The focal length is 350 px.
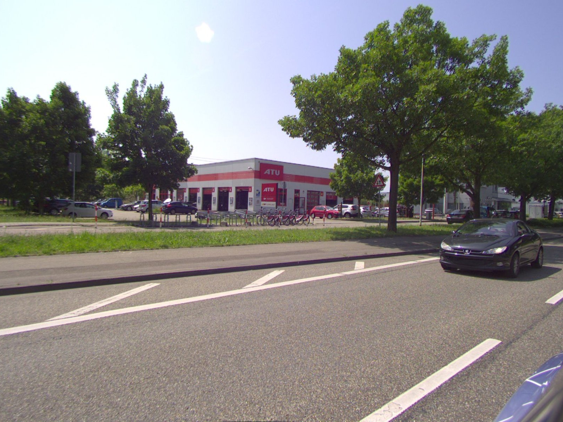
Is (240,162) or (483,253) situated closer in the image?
(483,253)

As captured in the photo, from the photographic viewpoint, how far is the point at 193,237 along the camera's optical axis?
11845mm

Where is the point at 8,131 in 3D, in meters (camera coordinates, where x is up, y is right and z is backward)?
(5.12, -18.21, -22.03)

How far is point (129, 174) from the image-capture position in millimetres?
19498

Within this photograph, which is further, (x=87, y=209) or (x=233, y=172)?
(x=233, y=172)

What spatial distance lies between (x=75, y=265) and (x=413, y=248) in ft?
36.7

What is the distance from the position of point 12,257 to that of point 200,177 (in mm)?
47389

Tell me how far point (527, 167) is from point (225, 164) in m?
34.3

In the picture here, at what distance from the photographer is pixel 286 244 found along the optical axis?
12.7 meters

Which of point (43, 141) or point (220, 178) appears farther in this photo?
point (220, 178)

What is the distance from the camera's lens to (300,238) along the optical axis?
14093 millimetres

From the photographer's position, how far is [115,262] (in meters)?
8.15

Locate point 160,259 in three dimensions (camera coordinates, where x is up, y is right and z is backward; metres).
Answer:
(-1.21, -3.11, -8.83)

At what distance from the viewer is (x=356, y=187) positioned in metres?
35.5

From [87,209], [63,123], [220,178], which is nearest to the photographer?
[63,123]

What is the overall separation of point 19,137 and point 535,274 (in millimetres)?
26535

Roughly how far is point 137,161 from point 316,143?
10.2m

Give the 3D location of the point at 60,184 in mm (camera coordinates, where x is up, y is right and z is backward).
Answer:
(2066, -17813, -26913)

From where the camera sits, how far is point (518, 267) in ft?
33.2

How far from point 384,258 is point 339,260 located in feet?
5.43

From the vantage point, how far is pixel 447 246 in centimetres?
952

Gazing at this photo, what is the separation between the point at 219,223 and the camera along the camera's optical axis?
2309 cm

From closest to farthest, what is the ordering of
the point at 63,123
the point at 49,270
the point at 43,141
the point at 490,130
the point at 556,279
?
the point at 49,270 → the point at 556,279 → the point at 490,130 → the point at 43,141 → the point at 63,123
